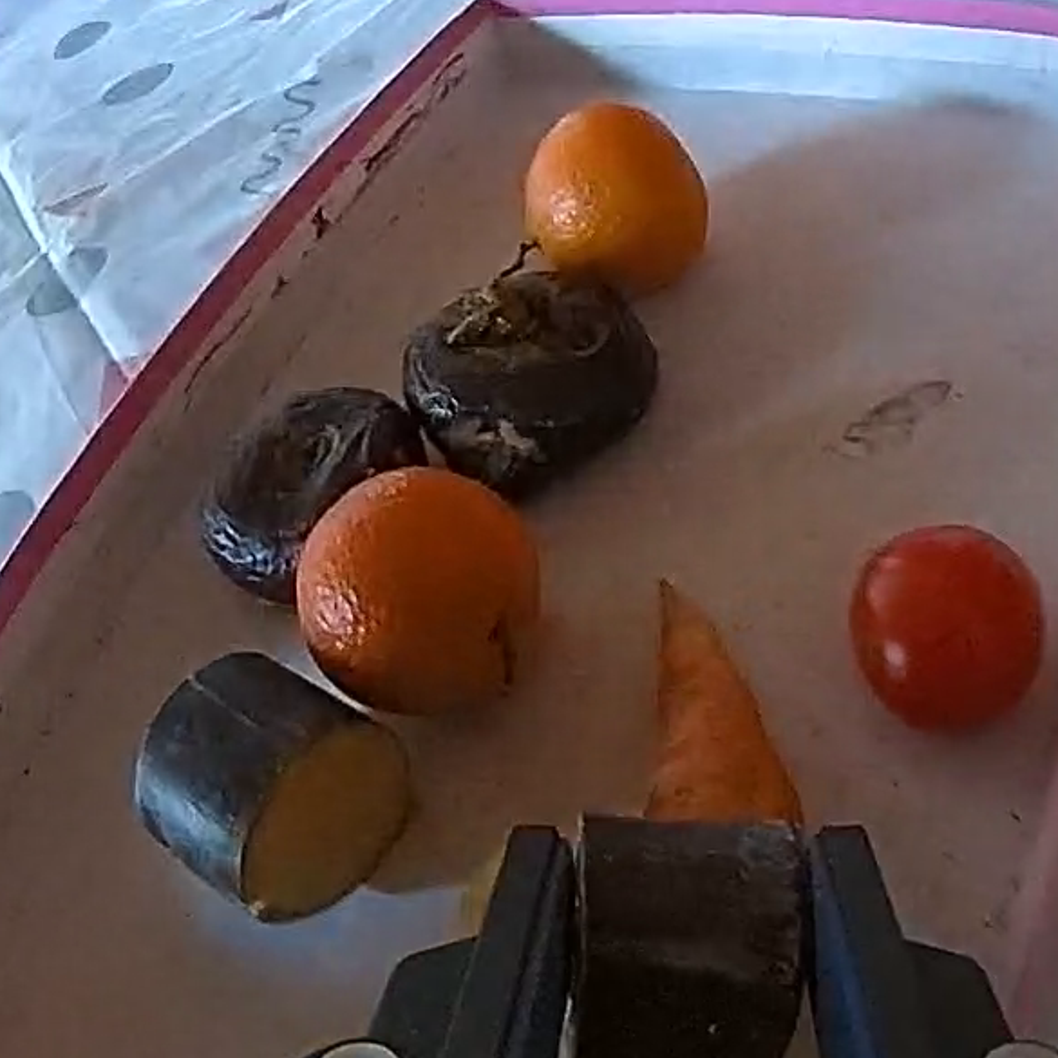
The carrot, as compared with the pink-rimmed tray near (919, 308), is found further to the left in the image.
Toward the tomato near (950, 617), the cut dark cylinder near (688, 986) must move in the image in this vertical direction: up.
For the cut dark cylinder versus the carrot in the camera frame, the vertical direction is down.
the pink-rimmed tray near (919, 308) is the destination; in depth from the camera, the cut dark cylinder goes farther
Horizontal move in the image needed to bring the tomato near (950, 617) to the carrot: left.
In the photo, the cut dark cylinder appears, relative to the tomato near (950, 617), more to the left.
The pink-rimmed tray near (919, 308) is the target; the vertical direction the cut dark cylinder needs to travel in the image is up.
